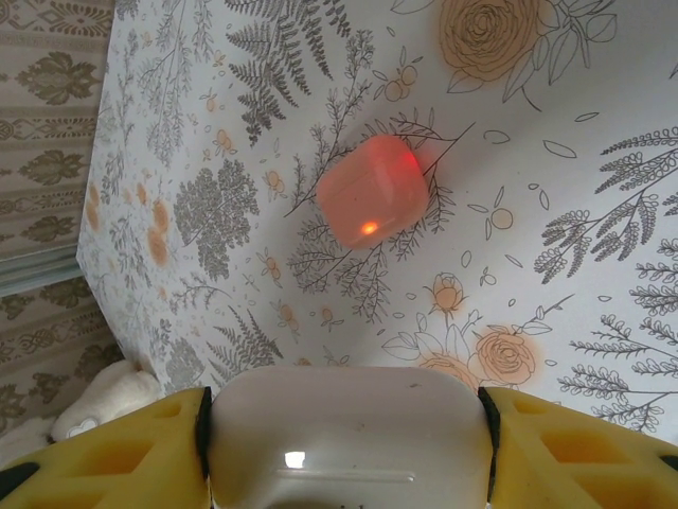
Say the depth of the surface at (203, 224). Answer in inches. 13.5 in
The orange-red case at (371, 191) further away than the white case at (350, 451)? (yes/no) yes
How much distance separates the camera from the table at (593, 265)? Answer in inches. 6.1 in
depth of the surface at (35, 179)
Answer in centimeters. 52.0 cm
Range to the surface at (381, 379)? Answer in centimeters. 8.3 cm
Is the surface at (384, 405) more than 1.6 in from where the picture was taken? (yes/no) yes
